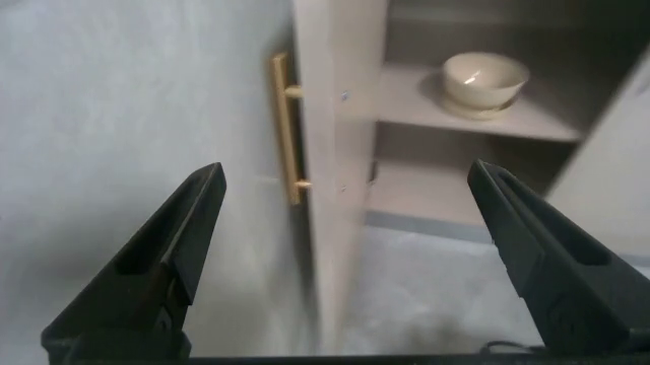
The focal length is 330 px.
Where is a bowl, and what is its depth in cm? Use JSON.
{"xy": [485, 77], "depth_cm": 69.7}
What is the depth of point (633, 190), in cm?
67.0
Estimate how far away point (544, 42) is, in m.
0.867
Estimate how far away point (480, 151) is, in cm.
101.8
